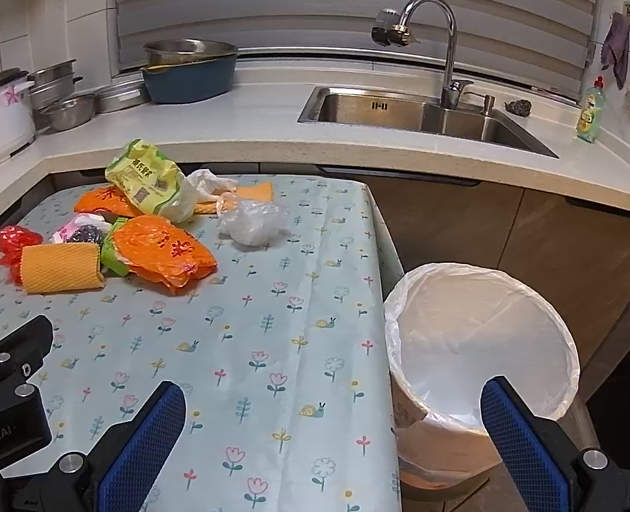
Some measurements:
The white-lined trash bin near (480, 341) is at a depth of 49.4 centimeters.
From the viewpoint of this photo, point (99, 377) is 29.0 centimeters away.
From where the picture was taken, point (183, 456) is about 23.6 centimeters away.
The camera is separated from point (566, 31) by 85.3 centimeters.
